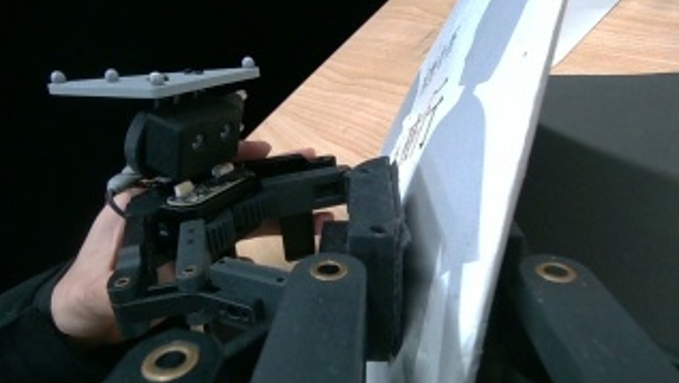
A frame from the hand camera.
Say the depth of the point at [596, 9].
Approx. 28.8 cm
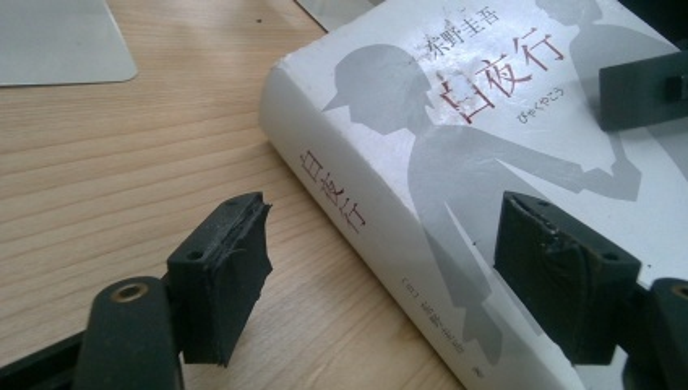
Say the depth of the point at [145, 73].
Approx. 17.7 cm
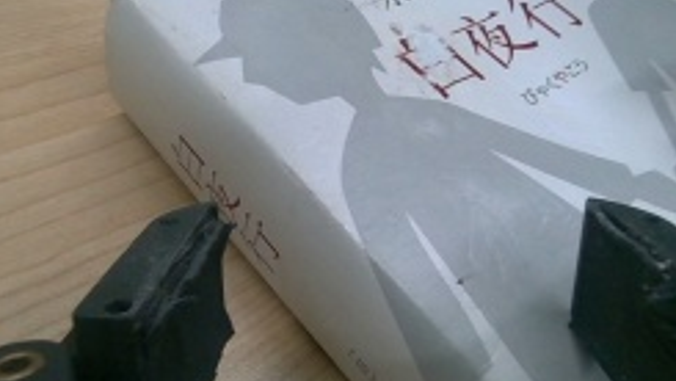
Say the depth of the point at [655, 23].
Approx. 17.0 cm
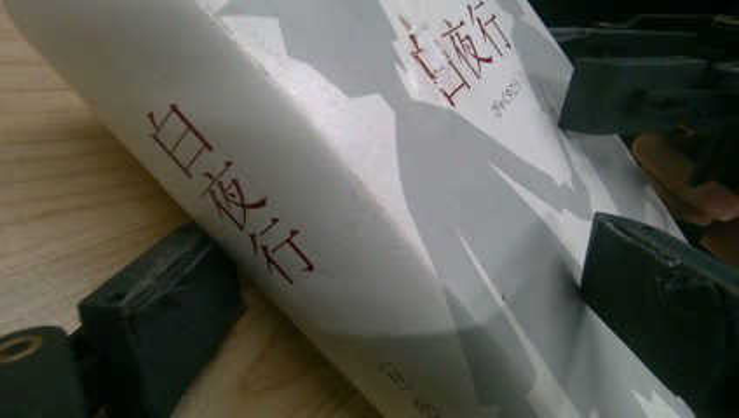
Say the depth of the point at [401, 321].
Approx. 6.8 cm
